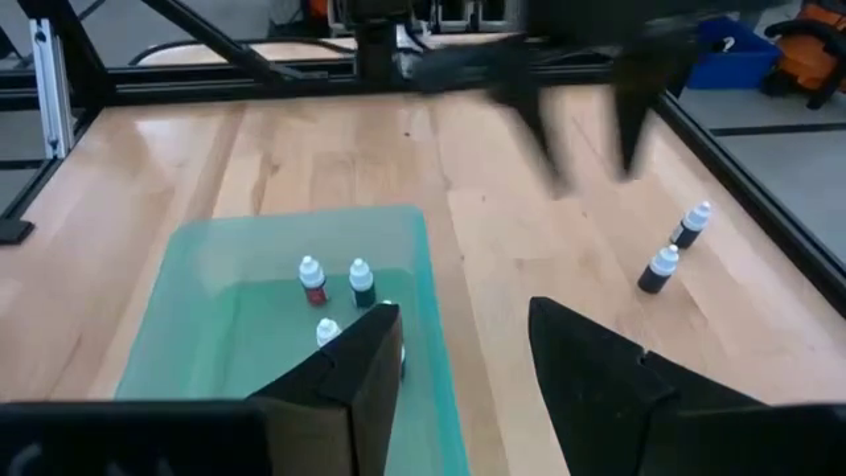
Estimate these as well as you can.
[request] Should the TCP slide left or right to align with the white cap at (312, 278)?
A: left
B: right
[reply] A
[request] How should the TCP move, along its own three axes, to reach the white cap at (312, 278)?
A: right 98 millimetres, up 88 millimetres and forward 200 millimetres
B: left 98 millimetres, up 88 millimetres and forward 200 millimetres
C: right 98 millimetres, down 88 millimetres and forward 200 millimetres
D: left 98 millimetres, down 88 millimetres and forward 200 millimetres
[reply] D
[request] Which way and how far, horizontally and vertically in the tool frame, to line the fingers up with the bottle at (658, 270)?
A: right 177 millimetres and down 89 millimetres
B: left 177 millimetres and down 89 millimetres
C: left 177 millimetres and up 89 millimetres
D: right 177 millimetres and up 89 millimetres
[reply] A
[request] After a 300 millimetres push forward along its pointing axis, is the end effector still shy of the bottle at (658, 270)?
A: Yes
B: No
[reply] B
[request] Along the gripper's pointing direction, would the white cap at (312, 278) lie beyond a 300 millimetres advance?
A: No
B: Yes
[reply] A
